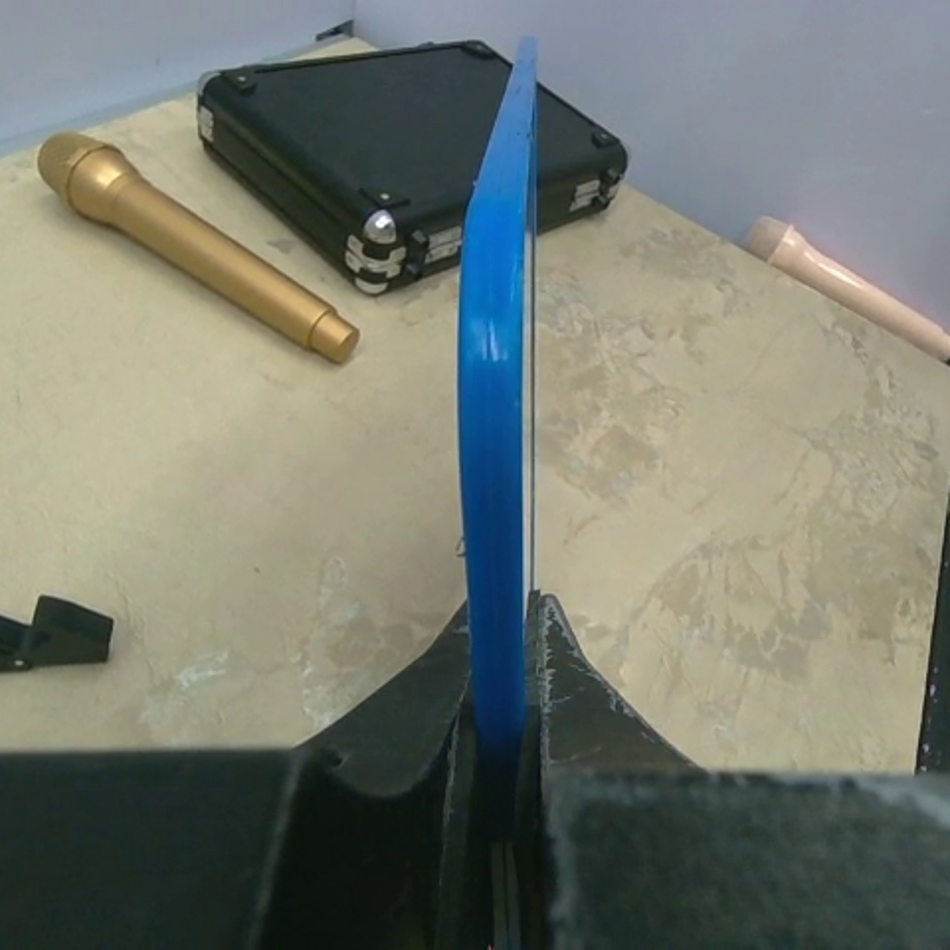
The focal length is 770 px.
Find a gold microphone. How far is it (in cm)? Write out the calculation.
Location: (86, 169)
Opposite edges: (41, 147), (357, 336)
Size in pixels = √((357 - 41)² + (336 - 147)²) = 368 px
Real size ≈ 23.4 cm
Depth = focal length · real size / size in pixels = 770 · 23.4 / 368 = 49.0 cm
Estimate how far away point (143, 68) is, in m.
0.623
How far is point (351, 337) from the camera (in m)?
0.482
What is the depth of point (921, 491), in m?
0.603
